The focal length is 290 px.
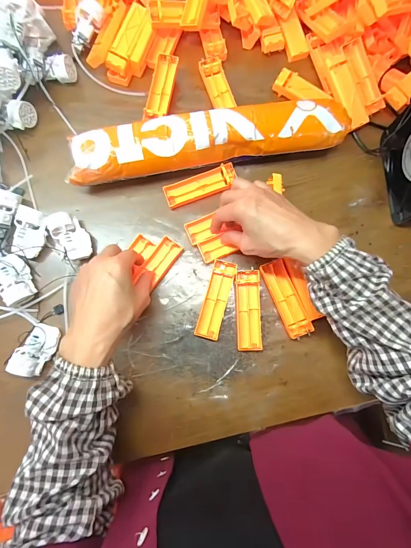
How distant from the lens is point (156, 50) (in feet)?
1.499

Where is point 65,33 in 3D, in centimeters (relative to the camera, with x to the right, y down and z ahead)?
(-22.6, -38.9, 46.1)

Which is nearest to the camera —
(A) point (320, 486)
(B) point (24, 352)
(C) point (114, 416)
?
(A) point (320, 486)

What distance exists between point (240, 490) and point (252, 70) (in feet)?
1.870

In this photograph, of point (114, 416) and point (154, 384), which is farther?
point (154, 384)

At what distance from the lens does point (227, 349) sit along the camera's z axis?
0.401 metres

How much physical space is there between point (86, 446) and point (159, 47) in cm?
56.7

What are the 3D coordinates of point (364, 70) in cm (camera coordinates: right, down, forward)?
(24.5, -31.5, 44.0)

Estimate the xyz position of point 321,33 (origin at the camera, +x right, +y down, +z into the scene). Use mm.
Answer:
(176, -366, 433)

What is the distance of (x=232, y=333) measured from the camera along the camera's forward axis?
40.6 cm

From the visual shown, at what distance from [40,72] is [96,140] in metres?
0.165

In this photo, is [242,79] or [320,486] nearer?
[320,486]

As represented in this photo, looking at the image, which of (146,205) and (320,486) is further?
(146,205)

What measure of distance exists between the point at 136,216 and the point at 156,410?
0.282 meters

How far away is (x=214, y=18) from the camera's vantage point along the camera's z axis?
451 millimetres

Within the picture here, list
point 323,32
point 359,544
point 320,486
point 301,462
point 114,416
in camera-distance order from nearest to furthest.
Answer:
point 359,544 < point 320,486 < point 301,462 < point 114,416 < point 323,32

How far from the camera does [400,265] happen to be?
1.401 feet

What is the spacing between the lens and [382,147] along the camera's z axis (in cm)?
44.1

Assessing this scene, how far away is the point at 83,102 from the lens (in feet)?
1.525

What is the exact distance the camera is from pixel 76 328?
297 mm

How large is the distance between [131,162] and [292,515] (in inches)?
16.01

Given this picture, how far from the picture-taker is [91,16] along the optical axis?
430mm

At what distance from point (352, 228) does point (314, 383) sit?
0.236 metres
